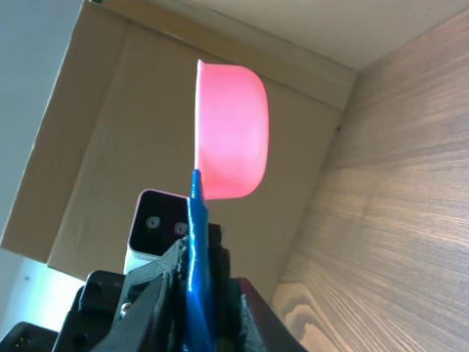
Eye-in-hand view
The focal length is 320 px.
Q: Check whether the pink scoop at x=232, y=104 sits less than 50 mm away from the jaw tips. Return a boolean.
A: false
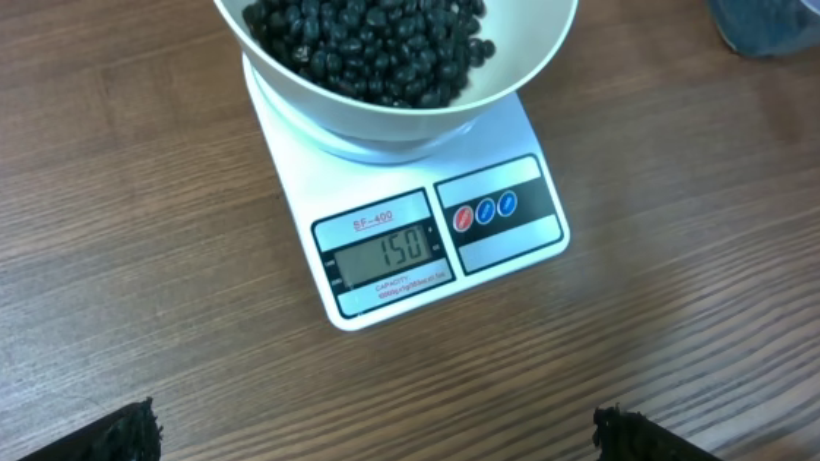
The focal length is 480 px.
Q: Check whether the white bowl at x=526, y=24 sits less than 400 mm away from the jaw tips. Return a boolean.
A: true
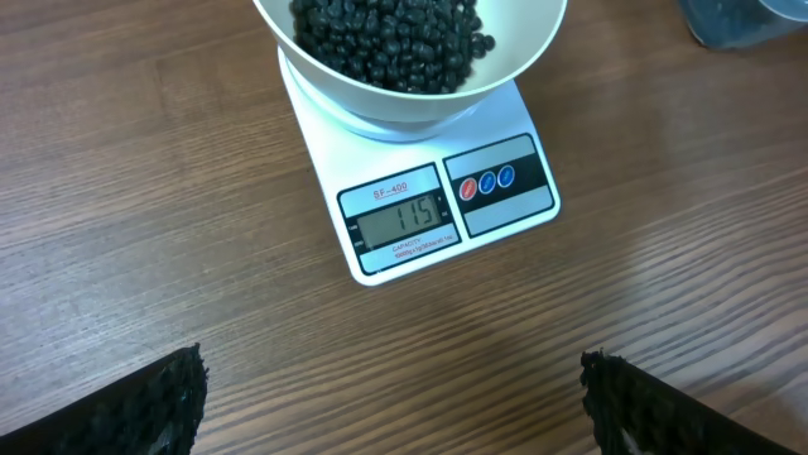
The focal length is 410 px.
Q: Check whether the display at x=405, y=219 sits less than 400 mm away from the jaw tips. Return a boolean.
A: true
